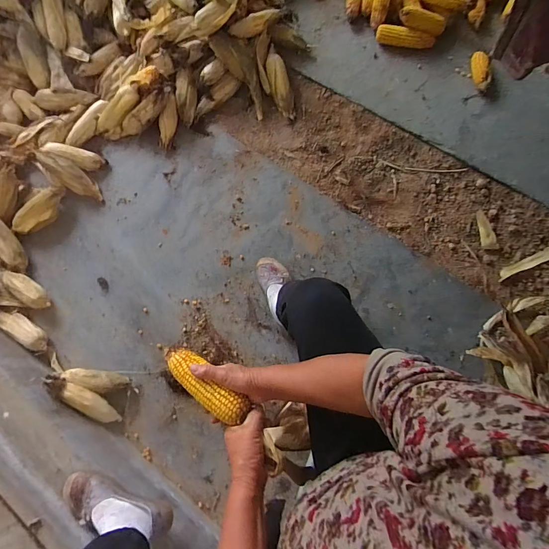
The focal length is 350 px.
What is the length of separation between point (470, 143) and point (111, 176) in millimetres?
1133

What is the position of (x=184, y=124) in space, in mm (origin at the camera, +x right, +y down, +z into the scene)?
(-295, -490, 1142)

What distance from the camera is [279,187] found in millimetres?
1081

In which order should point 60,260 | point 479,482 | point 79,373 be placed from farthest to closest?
point 60,260 > point 79,373 > point 479,482

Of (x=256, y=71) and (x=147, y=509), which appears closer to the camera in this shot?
(x=147, y=509)

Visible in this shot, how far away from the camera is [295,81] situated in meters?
1.168

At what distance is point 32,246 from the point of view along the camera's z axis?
43.09 inches

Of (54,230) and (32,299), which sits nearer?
(32,299)

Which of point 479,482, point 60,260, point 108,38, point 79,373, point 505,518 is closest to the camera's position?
point 505,518

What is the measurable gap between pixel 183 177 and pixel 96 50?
53.9 centimetres

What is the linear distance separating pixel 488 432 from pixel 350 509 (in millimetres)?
145

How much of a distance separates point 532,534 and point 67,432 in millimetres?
932

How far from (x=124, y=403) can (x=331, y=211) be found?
80.4 cm

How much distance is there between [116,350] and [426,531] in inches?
37.85

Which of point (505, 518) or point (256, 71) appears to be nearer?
point (505, 518)

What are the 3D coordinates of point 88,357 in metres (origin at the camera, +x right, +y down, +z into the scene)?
(-0.535, 0.238, 1.005)

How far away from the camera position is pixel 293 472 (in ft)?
1.856

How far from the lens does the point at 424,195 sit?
3.481 ft

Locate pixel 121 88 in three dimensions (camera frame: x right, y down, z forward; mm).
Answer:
(-486, -591, 1110)

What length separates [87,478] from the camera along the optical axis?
0.720 m

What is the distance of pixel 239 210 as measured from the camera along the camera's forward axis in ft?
3.526

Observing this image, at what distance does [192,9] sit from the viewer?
1.114 m

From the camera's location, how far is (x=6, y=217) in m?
1.073
